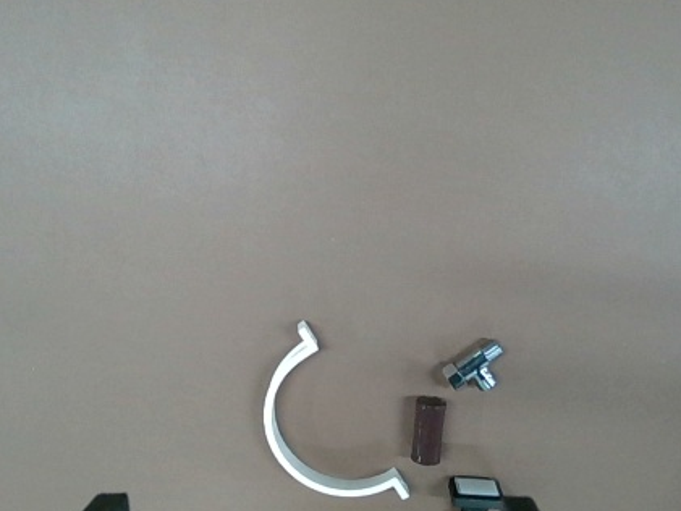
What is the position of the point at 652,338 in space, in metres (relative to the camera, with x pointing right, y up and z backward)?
(0.304, -0.081, -0.596)

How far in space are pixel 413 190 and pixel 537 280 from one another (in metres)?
0.15

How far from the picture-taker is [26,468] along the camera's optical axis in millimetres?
617

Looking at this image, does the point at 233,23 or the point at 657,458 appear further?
the point at 657,458

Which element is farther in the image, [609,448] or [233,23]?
[609,448]

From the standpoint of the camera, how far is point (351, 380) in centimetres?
60.4

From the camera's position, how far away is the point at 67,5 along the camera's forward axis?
22.41 inches

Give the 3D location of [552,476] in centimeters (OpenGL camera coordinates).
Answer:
(21.4, -22.2, -61.2)

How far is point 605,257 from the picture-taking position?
58.8cm

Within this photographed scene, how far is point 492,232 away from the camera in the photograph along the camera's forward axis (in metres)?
0.59

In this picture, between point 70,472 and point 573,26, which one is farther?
point 70,472

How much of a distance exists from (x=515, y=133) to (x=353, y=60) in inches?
6.33

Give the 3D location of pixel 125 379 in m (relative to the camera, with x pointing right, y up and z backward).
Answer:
(-0.209, -0.121, -0.606)

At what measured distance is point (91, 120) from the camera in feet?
1.90

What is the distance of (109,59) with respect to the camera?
1.882 ft

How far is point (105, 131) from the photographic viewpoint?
0.58 meters

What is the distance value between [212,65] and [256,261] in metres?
0.18

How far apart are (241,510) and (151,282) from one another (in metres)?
0.25

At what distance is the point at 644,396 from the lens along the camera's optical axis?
0.60 metres

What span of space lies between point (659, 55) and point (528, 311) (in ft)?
0.85

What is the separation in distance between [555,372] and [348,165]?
0.927ft
